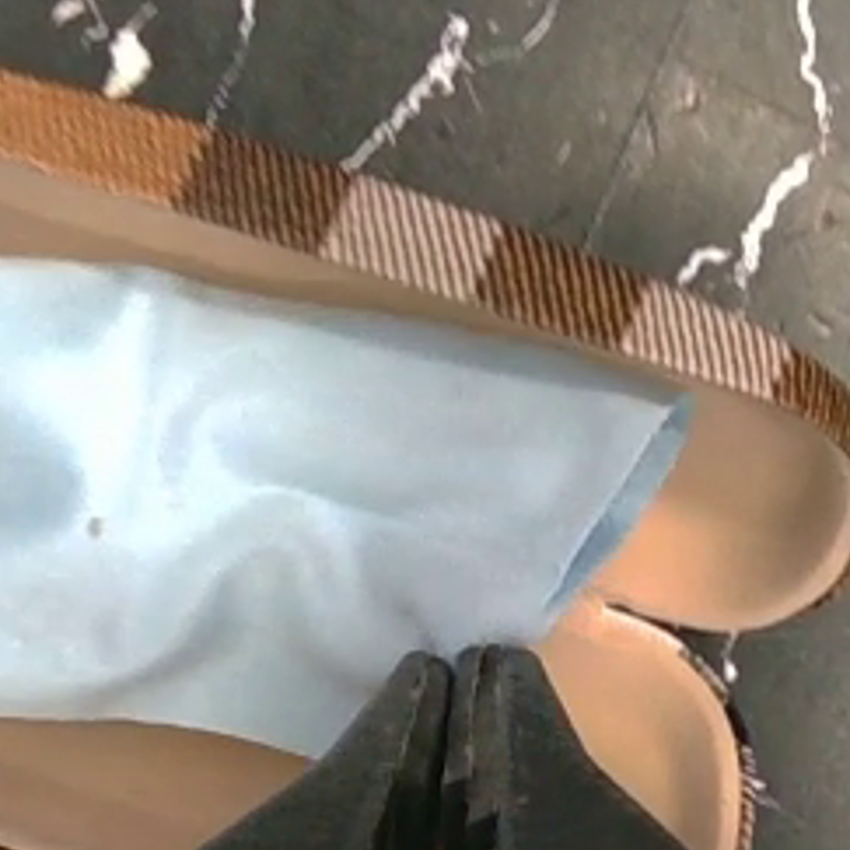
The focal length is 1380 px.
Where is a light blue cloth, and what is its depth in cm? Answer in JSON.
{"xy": [26, 487], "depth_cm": 15.9}
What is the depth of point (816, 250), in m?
0.188
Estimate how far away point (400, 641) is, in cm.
15.3
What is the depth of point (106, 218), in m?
0.150
